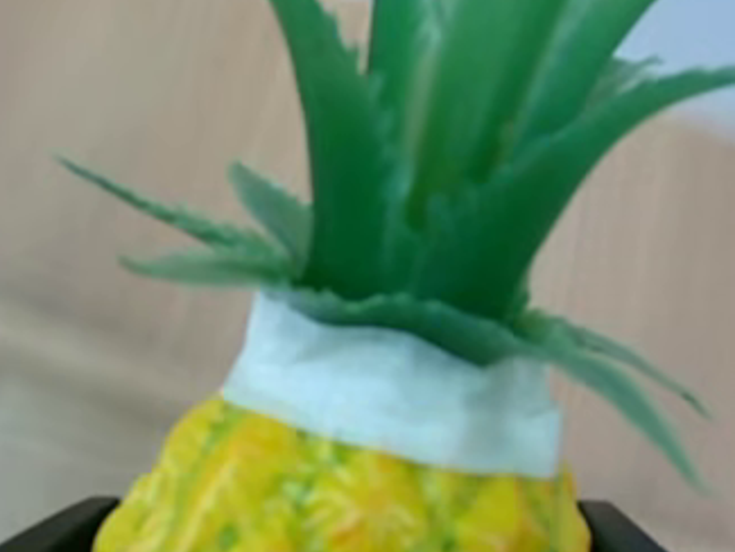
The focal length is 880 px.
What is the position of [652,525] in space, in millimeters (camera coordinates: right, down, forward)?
(82, 72, 244)

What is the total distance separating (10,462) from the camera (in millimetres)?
217

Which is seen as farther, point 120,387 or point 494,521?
point 120,387

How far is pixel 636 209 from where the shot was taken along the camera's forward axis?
0.290m

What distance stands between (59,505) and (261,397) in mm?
142

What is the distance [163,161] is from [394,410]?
0.650 feet

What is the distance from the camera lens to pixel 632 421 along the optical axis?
254mm

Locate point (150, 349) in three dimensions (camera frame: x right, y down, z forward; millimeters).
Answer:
(-59, 20, 244)

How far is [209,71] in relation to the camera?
287mm

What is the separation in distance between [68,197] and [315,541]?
20.1 cm

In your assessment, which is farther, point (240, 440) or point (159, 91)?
point (159, 91)

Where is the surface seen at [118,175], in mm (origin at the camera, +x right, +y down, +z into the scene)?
(-72, -29, 265)

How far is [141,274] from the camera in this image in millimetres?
250

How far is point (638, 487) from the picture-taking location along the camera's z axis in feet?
0.813

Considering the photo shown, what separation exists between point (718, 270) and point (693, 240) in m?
0.013

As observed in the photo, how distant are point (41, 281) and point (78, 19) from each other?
9.2 cm

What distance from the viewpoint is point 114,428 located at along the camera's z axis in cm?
22.0

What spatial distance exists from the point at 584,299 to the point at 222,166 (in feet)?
0.391

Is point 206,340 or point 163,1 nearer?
point 206,340

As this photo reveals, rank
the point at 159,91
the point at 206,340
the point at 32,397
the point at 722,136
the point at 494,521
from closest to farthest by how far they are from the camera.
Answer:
the point at 494,521 → the point at 32,397 → the point at 206,340 → the point at 159,91 → the point at 722,136

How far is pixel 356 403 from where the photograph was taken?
0.089m

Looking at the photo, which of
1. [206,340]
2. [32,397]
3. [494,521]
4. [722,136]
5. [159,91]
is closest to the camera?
[494,521]

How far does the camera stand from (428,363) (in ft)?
0.299
